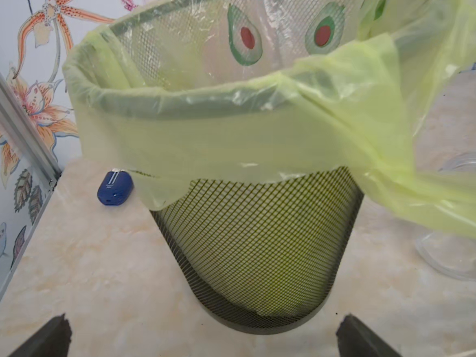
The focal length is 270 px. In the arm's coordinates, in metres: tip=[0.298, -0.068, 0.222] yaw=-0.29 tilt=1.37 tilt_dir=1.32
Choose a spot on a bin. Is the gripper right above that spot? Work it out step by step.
Bin: at (257, 244)
Where the gripper would land: below the picture
Error right in the picture ≈ 0.026 m
Error up in the picture ≈ 0.077 m
Picture right, in the arm's axes = (cos(yaw), sin(yaw)) = (cos(-0.29), sin(-0.29)) = (0.958, -0.286)
Picture up, in the arm's axes = (-sin(yaw), cos(yaw)) = (0.286, 0.958)
Move = error right × picture right + error up × picture up = 0.026 × (0.958, -0.286) + 0.077 × (0.286, 0.958) = (0.047, 0.066) m
Goal = tip + move = (0.298, -0.068) + (0.047, 0.066) = (0.345, -0.002) m
Length of the move = √(0.047² + 0.066²) = 0.081 m
Lined up (within 0.02 m)? 0.081 ≥ 0.02, so no
